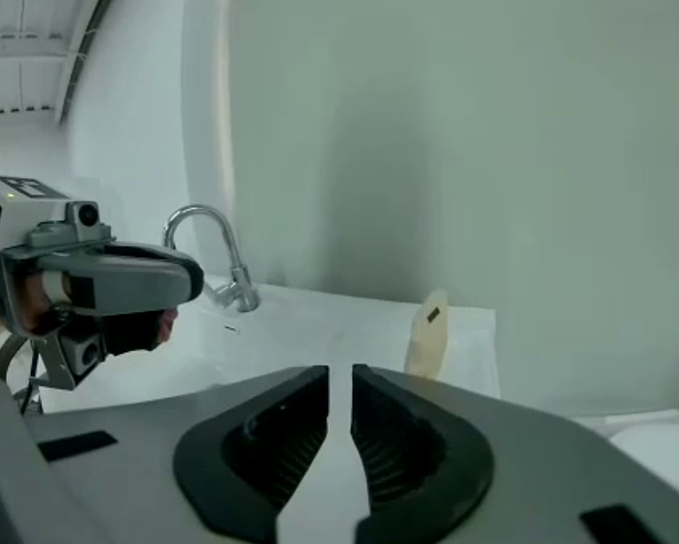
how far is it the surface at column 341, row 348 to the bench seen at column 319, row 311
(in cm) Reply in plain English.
Best guess: 10.4 centimetres.

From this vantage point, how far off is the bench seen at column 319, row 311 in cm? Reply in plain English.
51.4 centimetres.

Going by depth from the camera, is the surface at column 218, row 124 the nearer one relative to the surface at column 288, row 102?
No.

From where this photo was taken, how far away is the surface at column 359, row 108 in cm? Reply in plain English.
About 48.0 centimetres.

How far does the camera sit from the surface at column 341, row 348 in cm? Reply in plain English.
44.1 centimetres.

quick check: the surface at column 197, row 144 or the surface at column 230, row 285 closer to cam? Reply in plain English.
Should be the surface at column 230, row 285.

